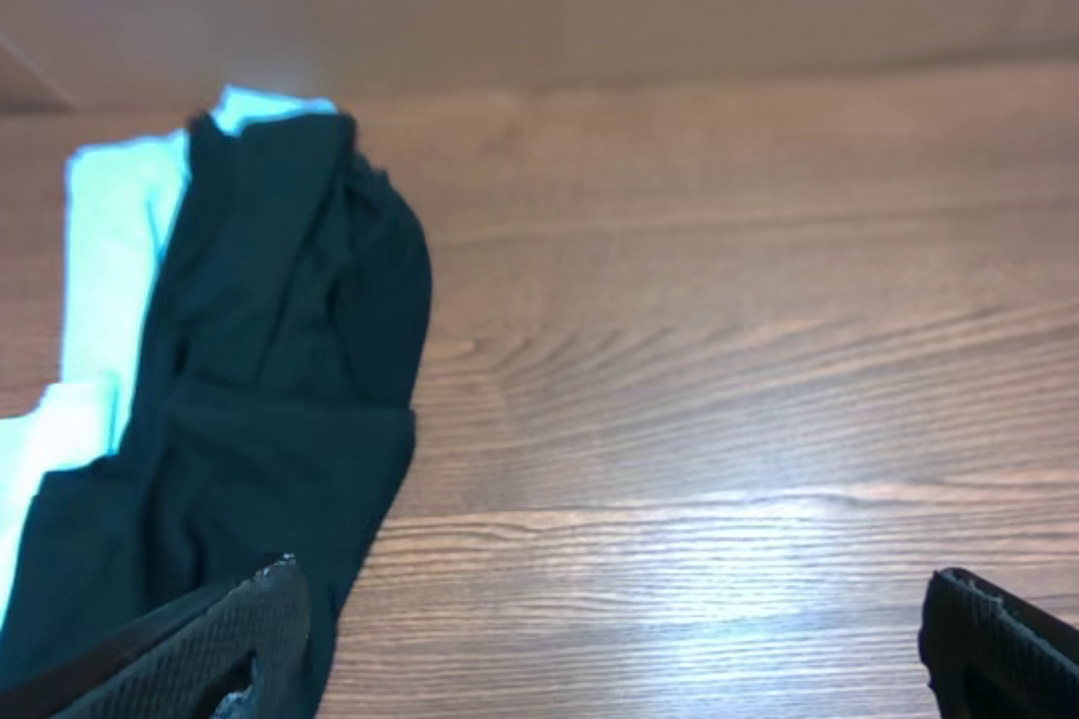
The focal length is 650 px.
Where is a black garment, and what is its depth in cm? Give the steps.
Location: (252, 472)
Edge pixels: (137, 393), (396, 491)
Size in the image = sqrt((396 - 137)^2 + (491 - 393)^2) = 277 px
Actual size ≈ 17.5 cm
Distance = focal length * actual size / size in the image = 650 * 17.5 / 277 = 41.1 cm
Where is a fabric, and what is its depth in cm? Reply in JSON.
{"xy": [124, 176], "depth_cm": 50.5}
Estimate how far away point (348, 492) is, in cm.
38.5
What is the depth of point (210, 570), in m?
0.36
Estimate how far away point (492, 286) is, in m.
0.47
